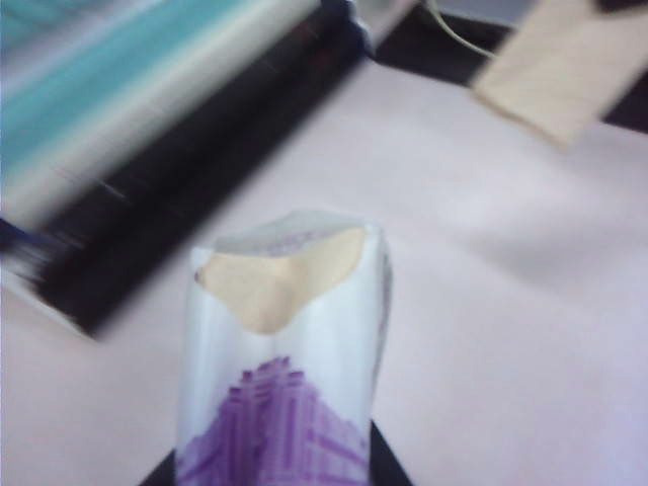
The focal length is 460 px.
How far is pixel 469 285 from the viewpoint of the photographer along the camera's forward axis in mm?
237

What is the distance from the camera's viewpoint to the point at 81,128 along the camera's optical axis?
0.728 feet

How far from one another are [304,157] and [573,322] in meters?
0.183

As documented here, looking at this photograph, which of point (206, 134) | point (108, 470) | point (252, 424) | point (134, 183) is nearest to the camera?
point (252, 424)

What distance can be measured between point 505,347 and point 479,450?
0.049 meters

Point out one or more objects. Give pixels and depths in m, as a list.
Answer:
- packet (284, 375): 0.082 m

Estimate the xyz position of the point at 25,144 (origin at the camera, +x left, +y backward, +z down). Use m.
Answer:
(0.135, -0.203, -0.044)

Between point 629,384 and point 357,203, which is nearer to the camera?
point 629,384

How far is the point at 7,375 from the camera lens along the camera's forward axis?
215 millimetres

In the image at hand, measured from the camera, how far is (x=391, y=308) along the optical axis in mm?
231

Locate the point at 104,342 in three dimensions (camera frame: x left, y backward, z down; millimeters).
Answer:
(111, -225, 48)

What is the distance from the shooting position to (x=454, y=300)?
0.762 feet

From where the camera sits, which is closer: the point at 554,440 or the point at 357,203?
the point at 554,440

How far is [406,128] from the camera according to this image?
1.040 ft

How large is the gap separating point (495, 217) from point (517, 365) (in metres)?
0.089

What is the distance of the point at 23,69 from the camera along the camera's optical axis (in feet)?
0.657

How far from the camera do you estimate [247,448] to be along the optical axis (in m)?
0.077

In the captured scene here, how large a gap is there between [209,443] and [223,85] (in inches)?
9.48
